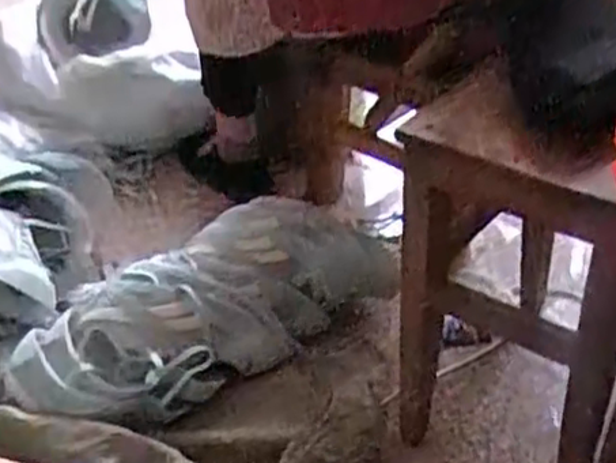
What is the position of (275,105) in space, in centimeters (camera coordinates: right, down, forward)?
(-5.1, -19.5, 132.8)

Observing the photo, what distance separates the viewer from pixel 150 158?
1.540m

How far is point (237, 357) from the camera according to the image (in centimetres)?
104.4

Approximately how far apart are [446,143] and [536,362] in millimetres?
468

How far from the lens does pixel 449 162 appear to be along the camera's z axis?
0.756 metres

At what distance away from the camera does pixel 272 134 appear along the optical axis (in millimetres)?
1388

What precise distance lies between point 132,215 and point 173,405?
0.523 m

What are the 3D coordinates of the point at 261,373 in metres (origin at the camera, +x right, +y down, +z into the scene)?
(-0.057, 0.175, 1.051)

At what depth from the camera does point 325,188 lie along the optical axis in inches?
56.15

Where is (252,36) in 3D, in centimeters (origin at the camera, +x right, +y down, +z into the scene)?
(-7.8, -27.3, 119.6)

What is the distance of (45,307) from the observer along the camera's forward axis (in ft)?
3.790

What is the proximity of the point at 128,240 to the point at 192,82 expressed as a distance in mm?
287

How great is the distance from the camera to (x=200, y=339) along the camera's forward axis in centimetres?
103.0

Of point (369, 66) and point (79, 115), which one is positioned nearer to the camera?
point (369, 66)

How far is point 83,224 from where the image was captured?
1308mm

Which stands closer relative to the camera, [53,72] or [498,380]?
[498,380]

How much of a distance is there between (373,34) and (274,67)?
0.670ft

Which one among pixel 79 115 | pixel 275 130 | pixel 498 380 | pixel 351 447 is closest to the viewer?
pixel 351 447

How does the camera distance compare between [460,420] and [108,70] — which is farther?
[108,70]

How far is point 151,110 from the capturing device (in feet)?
4.967

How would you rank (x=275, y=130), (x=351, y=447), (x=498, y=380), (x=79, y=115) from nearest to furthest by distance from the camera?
(x=351, y=447) < (x=498, y=380) < (x=275, y=130) < (x=79, y=115)

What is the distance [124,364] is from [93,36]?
2.642ft

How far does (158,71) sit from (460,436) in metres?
0.815
